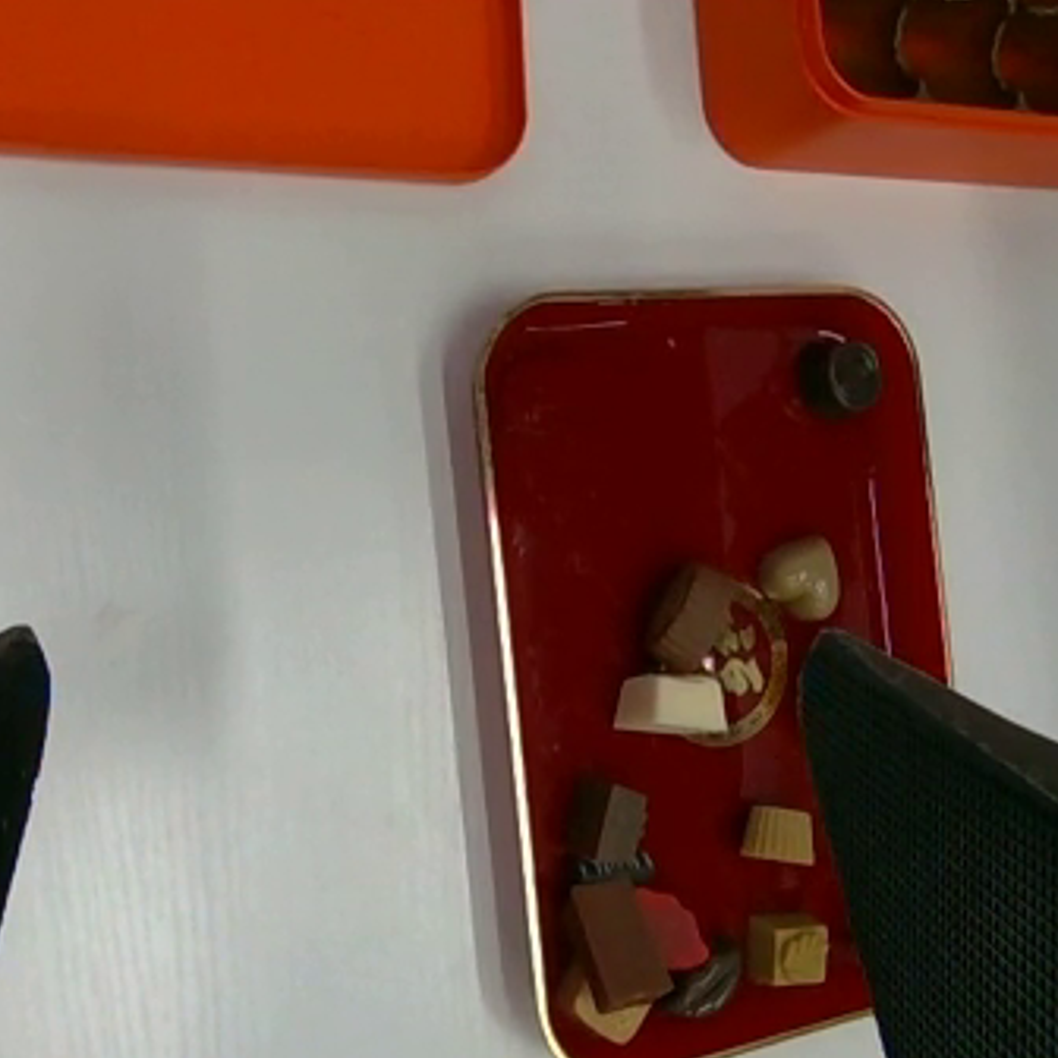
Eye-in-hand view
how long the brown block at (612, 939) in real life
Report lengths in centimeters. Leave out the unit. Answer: 3.5
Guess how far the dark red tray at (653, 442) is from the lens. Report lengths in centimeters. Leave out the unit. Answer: 40.2
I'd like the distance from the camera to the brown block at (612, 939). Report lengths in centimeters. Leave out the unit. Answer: 36.2
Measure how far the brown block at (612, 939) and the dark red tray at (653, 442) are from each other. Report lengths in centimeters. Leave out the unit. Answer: 15.5
